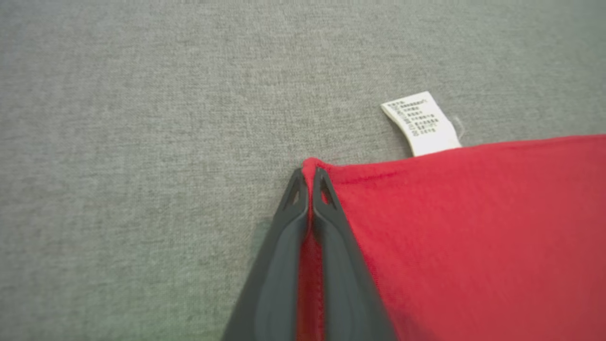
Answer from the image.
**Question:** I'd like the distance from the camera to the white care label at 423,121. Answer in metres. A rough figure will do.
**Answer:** about 0.10 m

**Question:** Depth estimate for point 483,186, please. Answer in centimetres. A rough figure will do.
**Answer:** about 10 cm

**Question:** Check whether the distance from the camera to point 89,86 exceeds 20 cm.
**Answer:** no

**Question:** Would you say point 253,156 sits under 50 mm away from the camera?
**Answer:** no

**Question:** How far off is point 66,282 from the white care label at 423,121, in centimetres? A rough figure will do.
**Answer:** about 15 cm

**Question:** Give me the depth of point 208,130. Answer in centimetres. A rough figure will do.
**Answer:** about 9 cm

